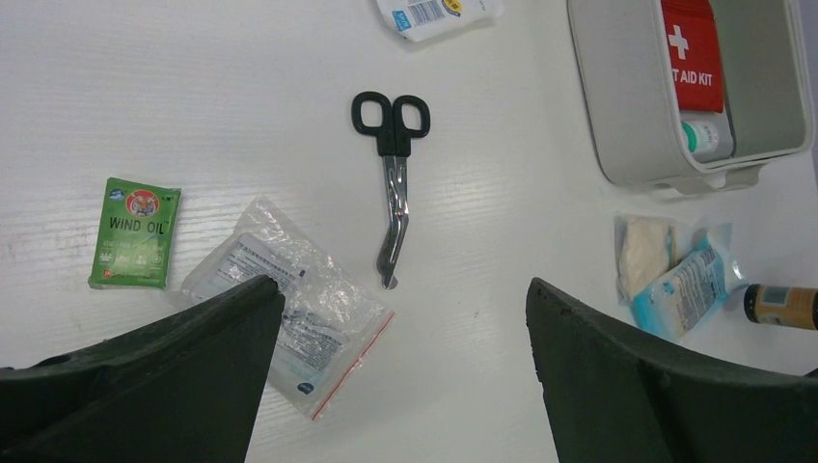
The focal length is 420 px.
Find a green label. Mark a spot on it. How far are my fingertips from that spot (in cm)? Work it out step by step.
Where the fingertips would meet: pixel (401, 282), depth ≈ 14.9 cm
Green label: pixel (140, 206), depth ≈ 22.5 cm
Forward = object depth − fingertip depth = 22.5 − 14.9 = 7.6 cm
Right of the fingertips ≈ -14.4 cm
Down from the fingertips ≈ -3.2 cm
Total distance = √(forward² + right² + down²) = √(7.6² + (-14.4)² + (-3.2)²) = 16.6 cm
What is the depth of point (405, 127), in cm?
31.6
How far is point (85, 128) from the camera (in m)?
0.231
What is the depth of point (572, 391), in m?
0.102
